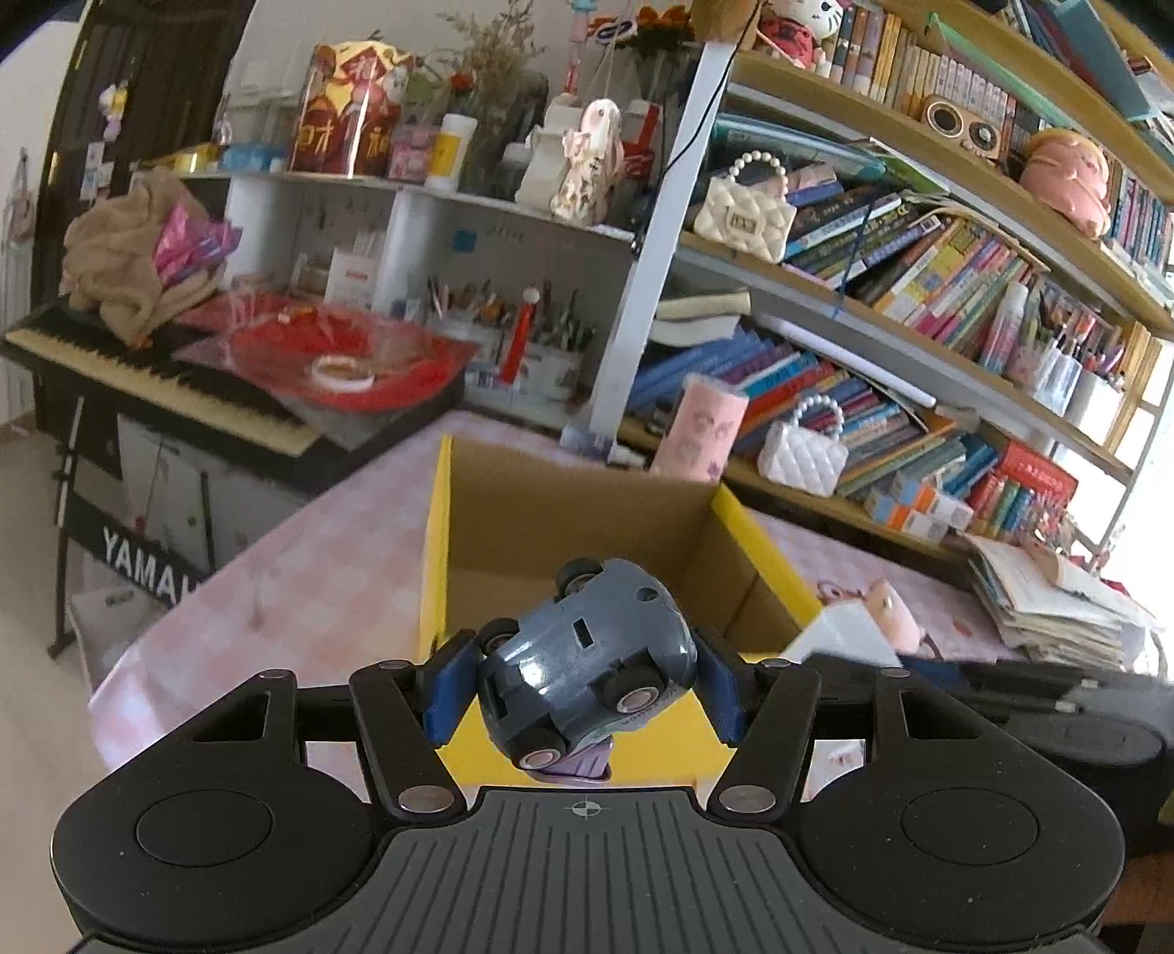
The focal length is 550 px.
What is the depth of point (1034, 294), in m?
0.599
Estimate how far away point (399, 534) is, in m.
0.462
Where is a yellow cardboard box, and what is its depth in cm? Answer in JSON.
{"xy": [511, 514], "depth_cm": 42.8}
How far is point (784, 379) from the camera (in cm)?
76.3
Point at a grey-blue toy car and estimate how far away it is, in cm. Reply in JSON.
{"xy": [601, 657], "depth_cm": 12.2}
